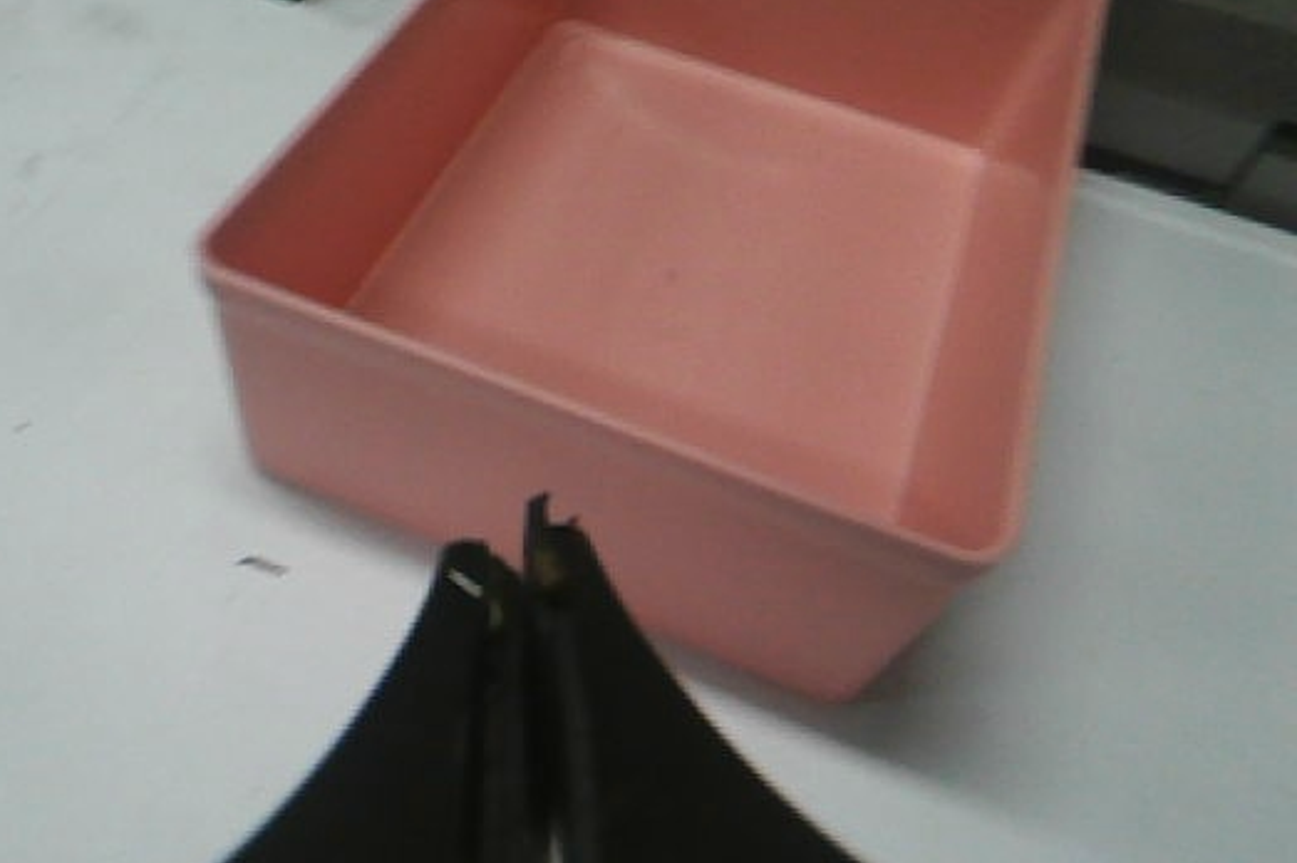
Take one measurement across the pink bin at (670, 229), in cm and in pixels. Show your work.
Actual size ~ 23.6 cm
Opposite edges: (296, 136), (1041, 352)
Apparent size = sqrt((1041 - 296)**2 + (352 - 136)**2) = 776 px
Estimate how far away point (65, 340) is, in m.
0.46
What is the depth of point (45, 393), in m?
0.44
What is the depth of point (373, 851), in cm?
6.7
